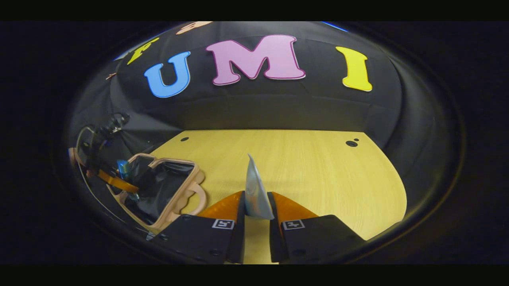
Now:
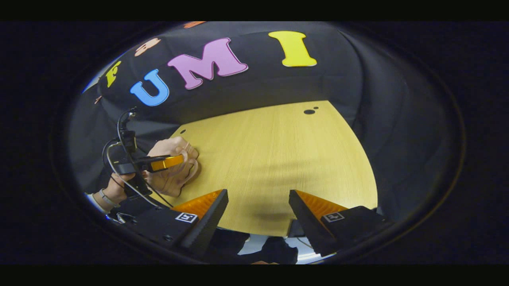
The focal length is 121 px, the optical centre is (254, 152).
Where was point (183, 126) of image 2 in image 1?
[187, 133]
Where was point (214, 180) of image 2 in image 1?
hidden
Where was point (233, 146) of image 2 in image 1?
[270, 180]
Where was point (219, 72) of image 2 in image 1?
[267, 72]
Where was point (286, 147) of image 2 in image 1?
[341, 189]
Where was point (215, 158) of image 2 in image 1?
hidden
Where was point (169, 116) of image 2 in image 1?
[174, 116]
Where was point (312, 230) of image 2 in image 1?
on the gripper
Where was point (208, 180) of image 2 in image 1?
hidden
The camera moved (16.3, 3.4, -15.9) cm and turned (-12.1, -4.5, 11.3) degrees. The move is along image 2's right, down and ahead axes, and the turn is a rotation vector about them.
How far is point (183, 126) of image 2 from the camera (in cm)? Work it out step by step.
In image 1: (187, 133)
Lens distortion: too large to triangulate
Depth ≈ 84.3 cm
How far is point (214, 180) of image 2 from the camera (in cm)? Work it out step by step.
In image 1: hidden, so can't triangulate
Depth ≈ 39.3 cm
